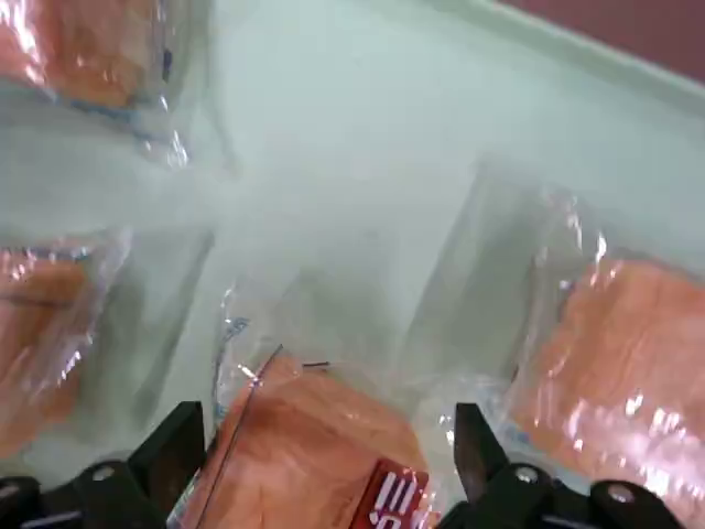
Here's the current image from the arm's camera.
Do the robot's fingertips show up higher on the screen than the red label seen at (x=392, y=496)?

yes

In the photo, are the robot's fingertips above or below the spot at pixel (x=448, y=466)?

above

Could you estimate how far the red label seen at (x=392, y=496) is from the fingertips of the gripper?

approx. 1.5 in

